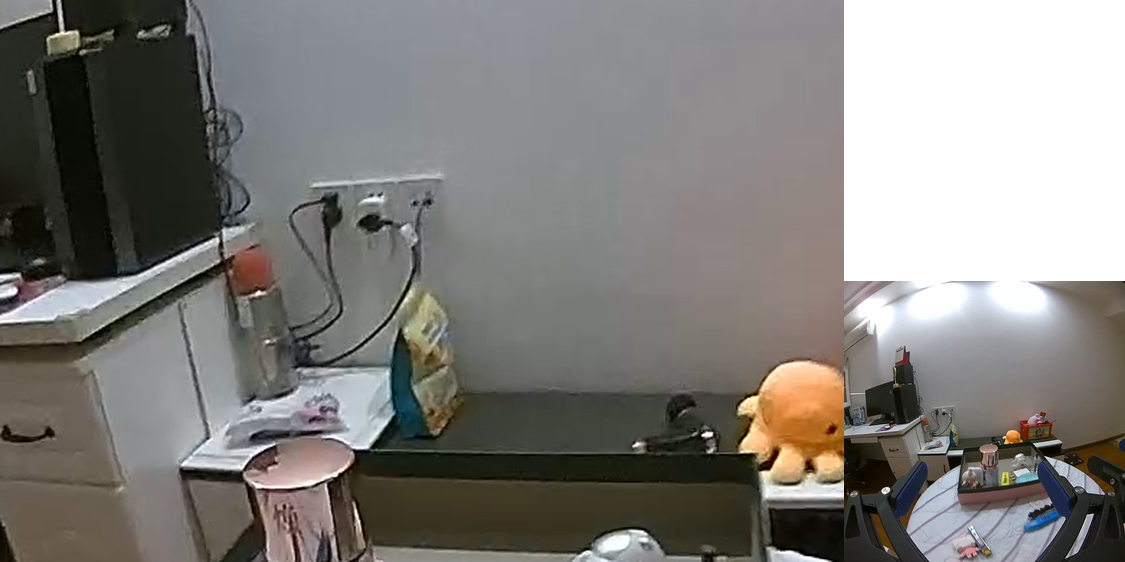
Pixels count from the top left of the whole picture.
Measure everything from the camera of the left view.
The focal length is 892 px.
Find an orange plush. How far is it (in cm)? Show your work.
Pixel: (805, 441)
Endpoints: (802, 359), (807, 479)
Apparent span = √((807 - 802)² + (479 - 359)²) = 120 px
Physical span ≈ 16.8 cm
Depth = focal length · physical span / apparent span = 892 · 16.8 / 120 = 124.9 cm
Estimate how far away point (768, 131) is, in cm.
133.6
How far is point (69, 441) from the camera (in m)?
1.141
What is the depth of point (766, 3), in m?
1.265
